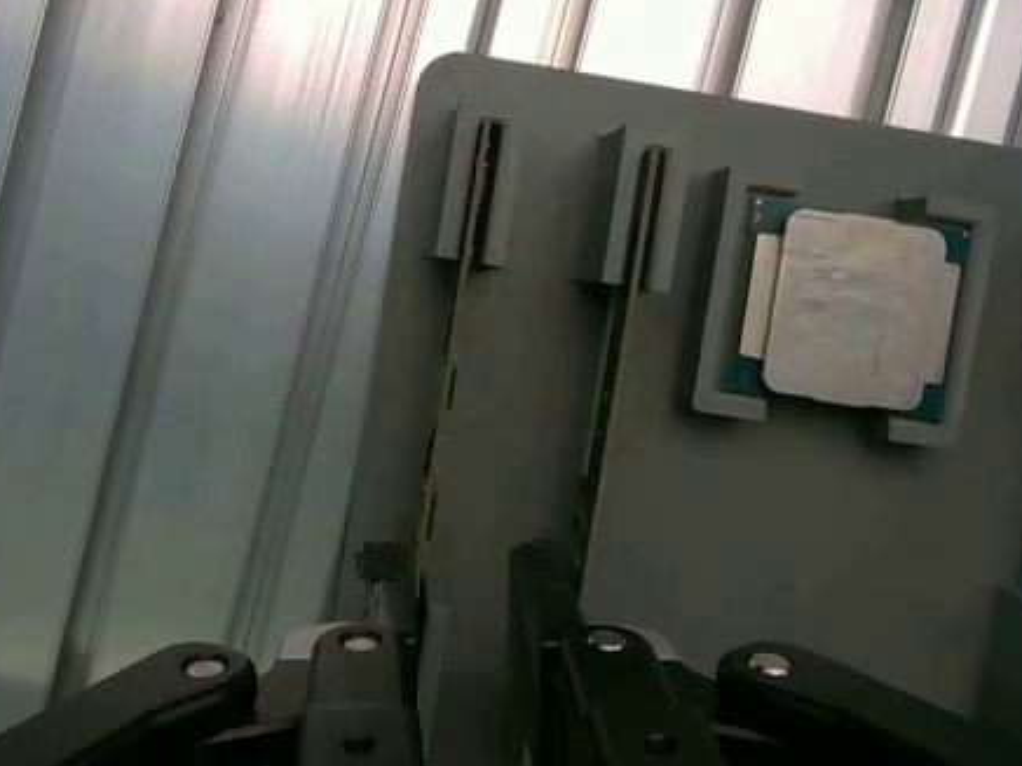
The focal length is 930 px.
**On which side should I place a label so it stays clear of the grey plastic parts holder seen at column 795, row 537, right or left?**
left

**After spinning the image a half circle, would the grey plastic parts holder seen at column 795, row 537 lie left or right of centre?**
left

